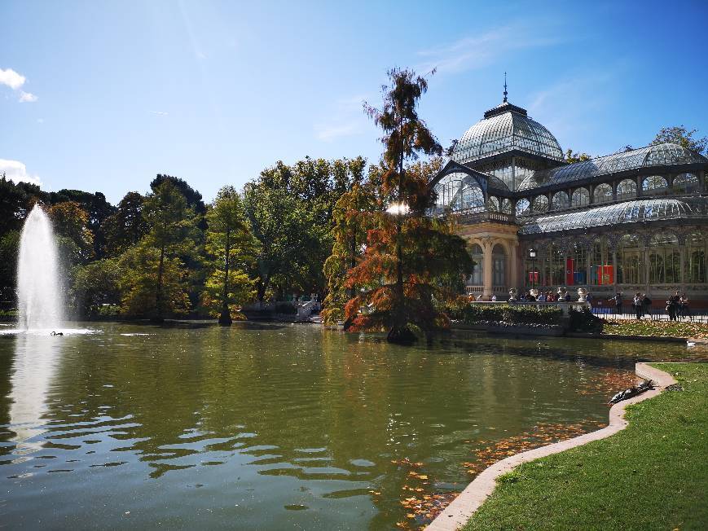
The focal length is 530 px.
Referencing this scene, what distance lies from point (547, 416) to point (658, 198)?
42632 millimetres

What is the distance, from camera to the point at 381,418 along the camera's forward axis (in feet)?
34.3

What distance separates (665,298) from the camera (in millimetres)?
41608

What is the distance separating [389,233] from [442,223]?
9.99ft

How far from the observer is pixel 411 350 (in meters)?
24.1

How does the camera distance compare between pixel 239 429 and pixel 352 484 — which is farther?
pixel 239 429

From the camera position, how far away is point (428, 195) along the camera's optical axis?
30.0 m

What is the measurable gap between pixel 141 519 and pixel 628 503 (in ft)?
16.4

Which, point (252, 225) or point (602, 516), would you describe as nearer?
point (602, 516)

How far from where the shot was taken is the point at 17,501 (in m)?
6.12

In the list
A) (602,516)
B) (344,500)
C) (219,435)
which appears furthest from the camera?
(219,435)

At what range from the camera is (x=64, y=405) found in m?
11.4

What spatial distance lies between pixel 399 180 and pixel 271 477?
24.5 m

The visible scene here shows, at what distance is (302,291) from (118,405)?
160ft

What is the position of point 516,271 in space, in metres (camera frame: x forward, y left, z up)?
(52.89, -16.06, -0.60)

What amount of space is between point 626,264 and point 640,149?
1309 cm

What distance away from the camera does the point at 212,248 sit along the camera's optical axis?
4629 cm

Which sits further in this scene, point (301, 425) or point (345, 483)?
point (301, 425)

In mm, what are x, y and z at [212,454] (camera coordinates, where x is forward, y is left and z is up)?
(8025, 2130, -2833)

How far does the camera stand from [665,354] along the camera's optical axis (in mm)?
22413

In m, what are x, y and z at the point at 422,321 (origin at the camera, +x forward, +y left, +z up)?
(28.22, -3.61, -2.95)

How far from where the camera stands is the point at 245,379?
49.5 feet

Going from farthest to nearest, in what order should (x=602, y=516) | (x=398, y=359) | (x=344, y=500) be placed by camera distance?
(x=398, y=359)
(x=344, y=500)
(x=602, y=516)
